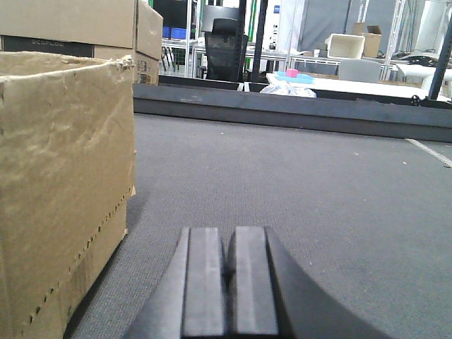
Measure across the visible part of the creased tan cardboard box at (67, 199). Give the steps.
Actual size ≈ 25.1 cm
Edge pixels: (67, 56), (67, 323)
Size in the image = 323 - 56 = 267 px
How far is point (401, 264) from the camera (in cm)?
39.6
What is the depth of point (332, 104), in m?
1.003
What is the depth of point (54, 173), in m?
0.221
